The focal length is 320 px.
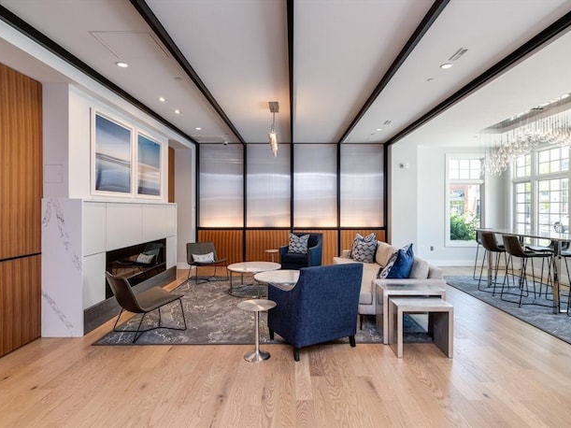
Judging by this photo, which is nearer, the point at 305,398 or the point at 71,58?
the point at 305,398

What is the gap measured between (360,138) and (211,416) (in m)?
5.95

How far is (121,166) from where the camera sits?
452 cm

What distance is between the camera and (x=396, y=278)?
11.8 ft

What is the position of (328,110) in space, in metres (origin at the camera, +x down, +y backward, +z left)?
(-1.61, -5.06, -0.67)

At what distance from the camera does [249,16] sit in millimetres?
2648

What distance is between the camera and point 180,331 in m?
3.57

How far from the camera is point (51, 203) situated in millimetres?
3438

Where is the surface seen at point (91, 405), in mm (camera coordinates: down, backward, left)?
(1318, -2254, 1340)

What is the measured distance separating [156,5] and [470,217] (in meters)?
7.55

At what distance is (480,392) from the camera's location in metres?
2.37

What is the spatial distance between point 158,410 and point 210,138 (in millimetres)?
5643

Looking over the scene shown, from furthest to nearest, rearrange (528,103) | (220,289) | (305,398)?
(220,289), (528,103), (305,398)

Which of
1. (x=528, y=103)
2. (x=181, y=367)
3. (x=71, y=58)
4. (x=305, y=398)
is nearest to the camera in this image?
(x=305, y=398)

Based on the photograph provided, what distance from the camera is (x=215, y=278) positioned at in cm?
623

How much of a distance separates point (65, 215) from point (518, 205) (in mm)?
8231

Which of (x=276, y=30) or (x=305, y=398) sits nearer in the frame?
(x=305, y=398)

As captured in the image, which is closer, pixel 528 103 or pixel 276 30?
pixel 276 30

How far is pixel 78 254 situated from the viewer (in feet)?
11.4

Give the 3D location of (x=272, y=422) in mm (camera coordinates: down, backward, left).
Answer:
(1316, -2048, 82)

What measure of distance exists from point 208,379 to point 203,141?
5.58 meters

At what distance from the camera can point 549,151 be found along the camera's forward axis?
246 inches

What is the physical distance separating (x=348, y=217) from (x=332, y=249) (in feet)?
2.68
